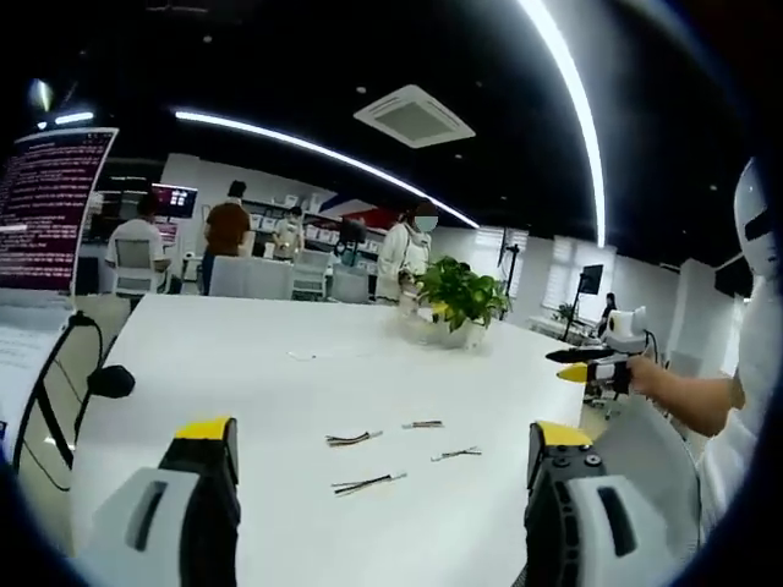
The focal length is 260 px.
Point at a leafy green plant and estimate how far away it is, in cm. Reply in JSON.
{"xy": [460, 296], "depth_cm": 90.6}
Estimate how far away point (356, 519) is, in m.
0.20
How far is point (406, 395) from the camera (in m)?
0.52
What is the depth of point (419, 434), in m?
0.39
